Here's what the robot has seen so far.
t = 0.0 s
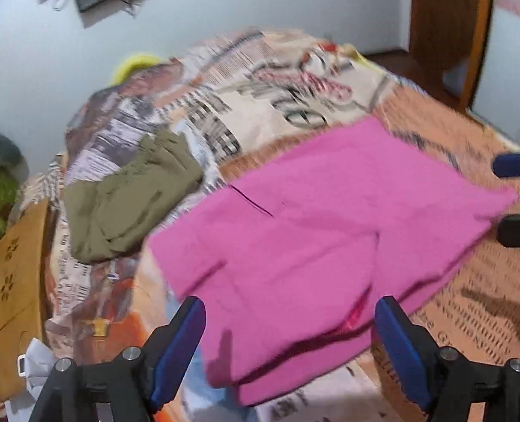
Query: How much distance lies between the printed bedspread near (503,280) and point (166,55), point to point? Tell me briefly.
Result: Looks like 161.5 cm.
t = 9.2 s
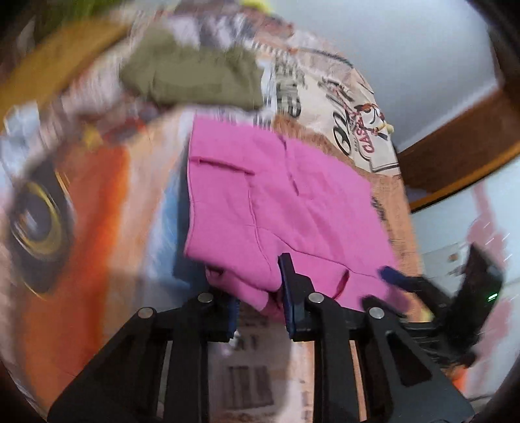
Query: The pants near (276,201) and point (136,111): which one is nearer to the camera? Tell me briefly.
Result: The pants near (276,201), by the look of it.
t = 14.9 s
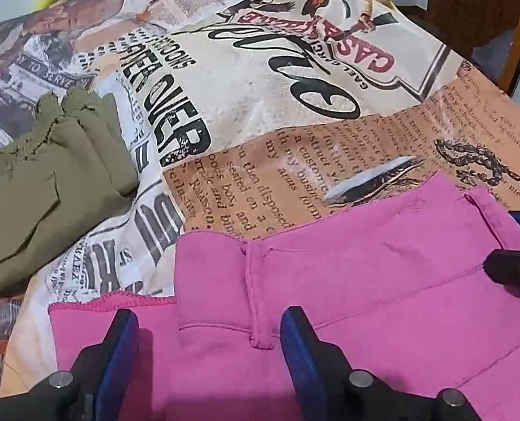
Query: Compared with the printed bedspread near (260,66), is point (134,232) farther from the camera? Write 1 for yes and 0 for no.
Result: 0
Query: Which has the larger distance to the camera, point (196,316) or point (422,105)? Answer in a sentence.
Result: That would be point (422,105).
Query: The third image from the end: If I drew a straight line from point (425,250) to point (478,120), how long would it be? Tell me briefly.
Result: About 148.0 cm.
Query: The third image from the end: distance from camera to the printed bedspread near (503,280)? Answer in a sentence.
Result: Its depth is about 12.7 cm.
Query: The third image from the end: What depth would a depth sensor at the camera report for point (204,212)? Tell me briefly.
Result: 24.6 cm or so.
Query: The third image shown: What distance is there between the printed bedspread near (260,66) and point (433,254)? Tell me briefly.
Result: Around 21.4 cm, point to point.
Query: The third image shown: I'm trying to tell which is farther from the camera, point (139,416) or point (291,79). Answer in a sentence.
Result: Point (291,79) is the more distant one.
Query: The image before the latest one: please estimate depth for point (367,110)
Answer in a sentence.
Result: I'd say 42.6 cm.
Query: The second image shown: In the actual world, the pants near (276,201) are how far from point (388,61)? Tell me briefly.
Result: About 181.8 cm apart.
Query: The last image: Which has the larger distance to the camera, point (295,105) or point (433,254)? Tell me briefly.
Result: Point (295,105), I'd say.
